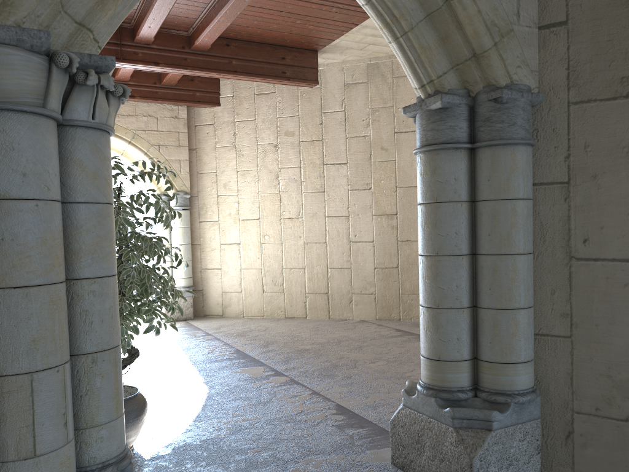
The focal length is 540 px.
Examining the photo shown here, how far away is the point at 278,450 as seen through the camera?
2942 millimetres

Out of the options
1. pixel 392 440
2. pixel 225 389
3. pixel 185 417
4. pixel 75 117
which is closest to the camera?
pixel 75 117

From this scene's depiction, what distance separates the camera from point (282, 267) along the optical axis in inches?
291

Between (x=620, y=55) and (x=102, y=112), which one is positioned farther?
(x=620, y=55)

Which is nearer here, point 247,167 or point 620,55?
point 620,55

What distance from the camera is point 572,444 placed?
243 centimetres

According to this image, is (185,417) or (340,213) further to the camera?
(340,213)

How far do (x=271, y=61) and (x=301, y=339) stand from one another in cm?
319

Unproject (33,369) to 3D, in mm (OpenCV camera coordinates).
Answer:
(-756, 291, 1465)

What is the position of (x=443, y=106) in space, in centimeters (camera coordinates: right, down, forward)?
(55, -66, 230)

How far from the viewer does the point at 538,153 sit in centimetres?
243

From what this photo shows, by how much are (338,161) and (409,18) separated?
487 centimetres

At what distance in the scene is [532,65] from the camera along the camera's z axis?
2.33m

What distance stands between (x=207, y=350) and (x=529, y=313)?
151 inches

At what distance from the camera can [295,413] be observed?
139 inches

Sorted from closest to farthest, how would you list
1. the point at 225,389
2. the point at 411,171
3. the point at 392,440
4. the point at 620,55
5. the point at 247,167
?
1. the point at 620,55
2. the point at 392,440
3. the point at 225,389
4. the point at 411,171
5. the point at 247,167

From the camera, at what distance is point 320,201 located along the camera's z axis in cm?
718

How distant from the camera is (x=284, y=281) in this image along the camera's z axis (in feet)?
24.3

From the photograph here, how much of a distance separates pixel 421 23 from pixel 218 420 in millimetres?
2556

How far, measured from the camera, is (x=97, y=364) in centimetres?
170

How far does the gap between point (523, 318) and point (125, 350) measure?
198 cm

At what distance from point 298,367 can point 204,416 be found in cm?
133

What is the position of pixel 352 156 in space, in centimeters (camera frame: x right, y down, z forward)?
(49, -135, 702)
